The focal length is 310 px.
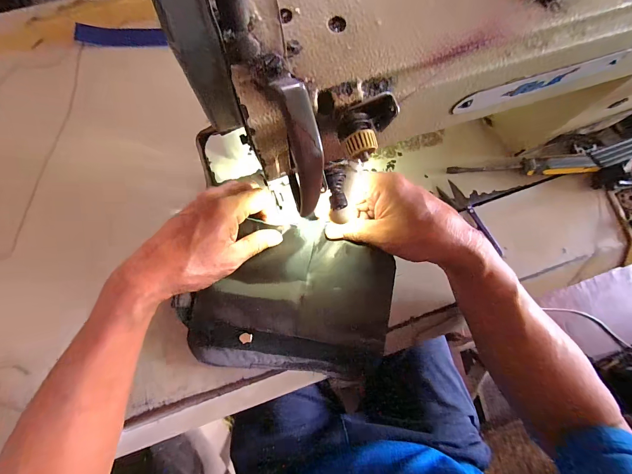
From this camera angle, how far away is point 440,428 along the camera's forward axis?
45.9 cm

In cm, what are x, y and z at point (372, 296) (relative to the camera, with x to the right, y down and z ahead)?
(5.5, 5.8, 30.2)

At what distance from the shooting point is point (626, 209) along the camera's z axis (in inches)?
14.04

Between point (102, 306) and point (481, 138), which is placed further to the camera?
point (481, 138)

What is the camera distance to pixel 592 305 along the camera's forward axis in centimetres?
114.5

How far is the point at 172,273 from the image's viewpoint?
0.755 feet

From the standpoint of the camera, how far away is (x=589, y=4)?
5.64 inches

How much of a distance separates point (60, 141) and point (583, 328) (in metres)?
1.54

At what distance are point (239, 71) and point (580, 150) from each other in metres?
0.40

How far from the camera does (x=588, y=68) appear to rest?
7.20 inches

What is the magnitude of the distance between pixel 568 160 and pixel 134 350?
0.48 m

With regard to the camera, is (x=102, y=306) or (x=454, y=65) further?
(x=102, y=306)

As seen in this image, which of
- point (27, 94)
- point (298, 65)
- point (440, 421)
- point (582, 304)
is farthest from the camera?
point (582, 304)

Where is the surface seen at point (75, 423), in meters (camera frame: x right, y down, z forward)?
(-0.174, 0.135, 0.224)

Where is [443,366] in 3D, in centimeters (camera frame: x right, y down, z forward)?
(20.4, 20.7, 49.5)

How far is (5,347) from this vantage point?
1.028 feet

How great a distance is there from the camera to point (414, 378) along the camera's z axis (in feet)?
1.59

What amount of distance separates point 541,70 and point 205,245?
236 mm

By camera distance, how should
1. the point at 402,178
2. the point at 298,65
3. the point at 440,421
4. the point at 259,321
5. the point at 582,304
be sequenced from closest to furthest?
the point at 298,65 < the point at 402,178 < the point at 259,321 < the point at 440,421 < the point at 582,304

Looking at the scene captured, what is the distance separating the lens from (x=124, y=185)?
0.35m

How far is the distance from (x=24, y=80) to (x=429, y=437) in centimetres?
69.1

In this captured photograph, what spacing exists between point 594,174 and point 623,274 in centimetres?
122.4

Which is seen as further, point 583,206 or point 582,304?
point 582,304
